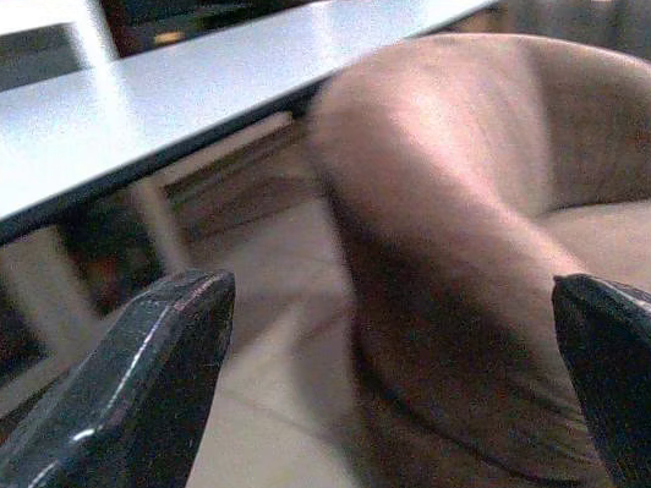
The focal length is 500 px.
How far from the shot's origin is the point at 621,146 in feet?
2.792

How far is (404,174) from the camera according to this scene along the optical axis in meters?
0.477

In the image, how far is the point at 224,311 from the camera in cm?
9.5

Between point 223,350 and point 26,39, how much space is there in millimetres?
1112

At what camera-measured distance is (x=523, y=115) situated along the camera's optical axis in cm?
82.0

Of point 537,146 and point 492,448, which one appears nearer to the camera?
point 492,448

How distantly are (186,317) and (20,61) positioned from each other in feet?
3.652

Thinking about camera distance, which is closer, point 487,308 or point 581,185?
point 487,308

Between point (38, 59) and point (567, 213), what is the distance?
3.441ft

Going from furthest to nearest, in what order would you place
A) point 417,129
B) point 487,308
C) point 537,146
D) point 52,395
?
point 537,146 → point 417,129 → point 487,308 → point 52,395

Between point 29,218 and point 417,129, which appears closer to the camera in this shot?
point 29,218

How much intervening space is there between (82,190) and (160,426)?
0.430 m

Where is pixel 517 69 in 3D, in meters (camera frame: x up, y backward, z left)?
(0.300, -0.829, -0.328)

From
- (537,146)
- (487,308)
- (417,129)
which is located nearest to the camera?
(487,308)

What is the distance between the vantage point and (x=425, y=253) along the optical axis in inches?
17.35

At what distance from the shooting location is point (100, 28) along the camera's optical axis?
42.40 inches

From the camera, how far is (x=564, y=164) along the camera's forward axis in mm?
873

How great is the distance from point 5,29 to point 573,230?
1.083m

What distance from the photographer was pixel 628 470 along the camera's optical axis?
7.6 cm

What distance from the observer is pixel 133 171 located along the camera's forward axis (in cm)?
48.5

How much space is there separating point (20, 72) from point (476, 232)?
0.954 meters

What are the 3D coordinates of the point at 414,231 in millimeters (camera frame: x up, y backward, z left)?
(11, -449, -81)

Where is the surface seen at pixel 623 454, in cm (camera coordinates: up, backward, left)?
(-3.4, -7.7, -4.8)
